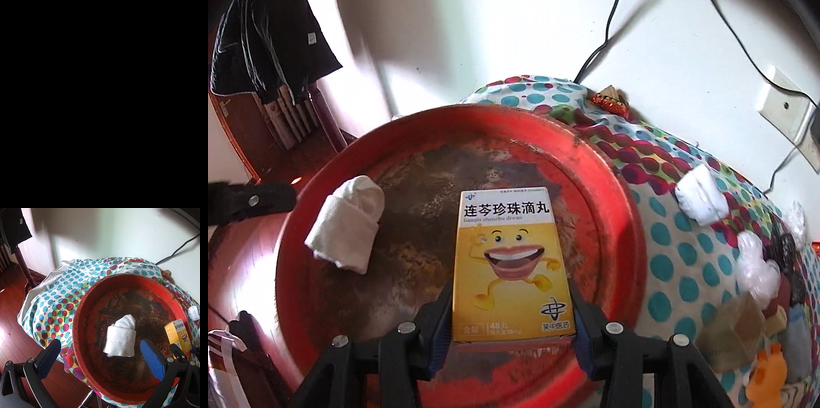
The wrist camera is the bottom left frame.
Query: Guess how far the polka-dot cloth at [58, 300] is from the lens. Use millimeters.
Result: 338 millimeters
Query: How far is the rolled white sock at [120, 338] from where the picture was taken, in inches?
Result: 5.8 inches
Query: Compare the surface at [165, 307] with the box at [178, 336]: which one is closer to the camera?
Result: the box at [178, 336]
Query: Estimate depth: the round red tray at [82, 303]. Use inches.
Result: 7.2 inches
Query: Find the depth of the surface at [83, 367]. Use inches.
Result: 4.9 inches
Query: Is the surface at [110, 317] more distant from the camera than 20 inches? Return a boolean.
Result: false
